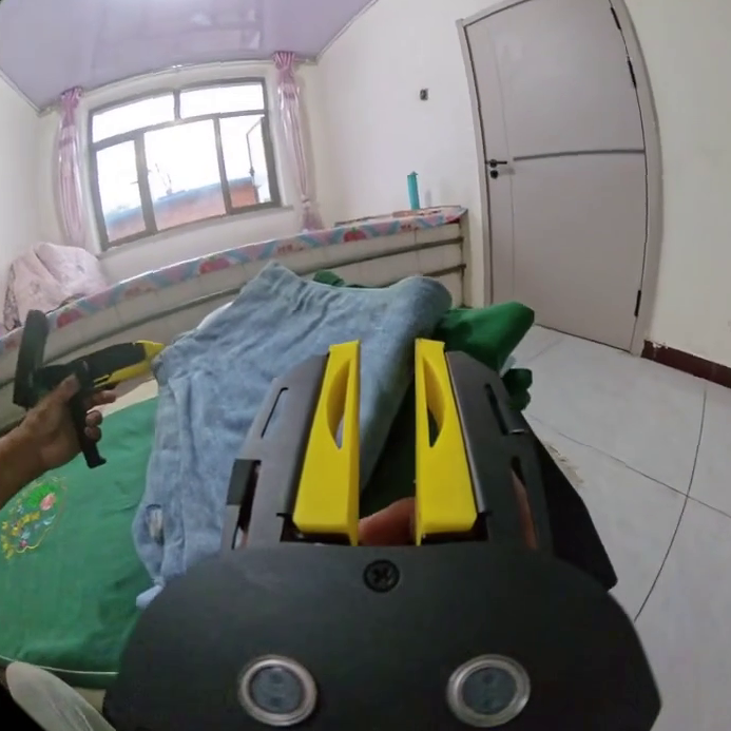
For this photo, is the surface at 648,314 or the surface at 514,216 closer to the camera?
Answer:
The surface at 648,314.
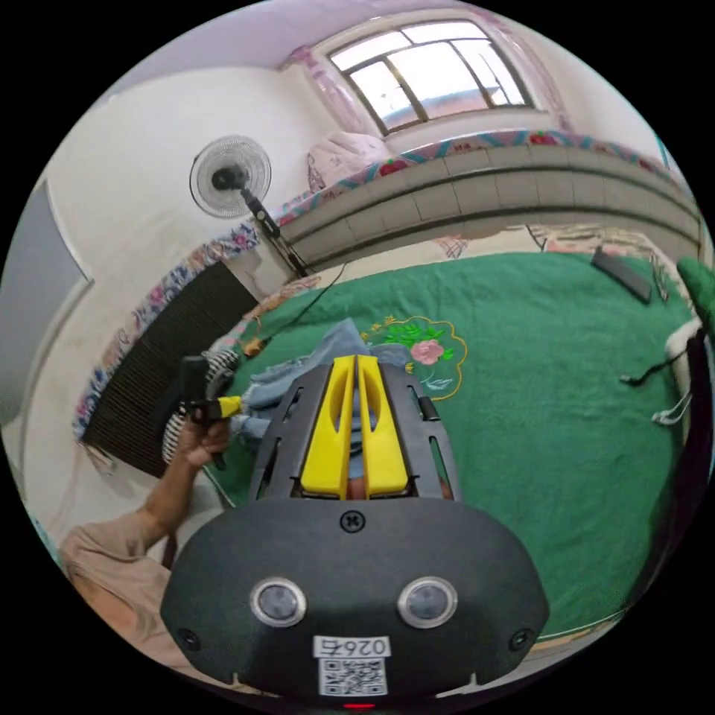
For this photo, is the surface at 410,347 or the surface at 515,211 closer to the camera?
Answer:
The surface at 410,347.
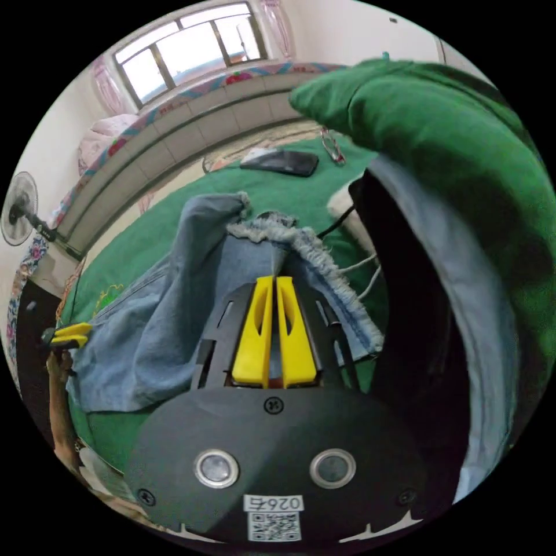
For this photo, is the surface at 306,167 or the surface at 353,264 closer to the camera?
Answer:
The surface at 353,264.
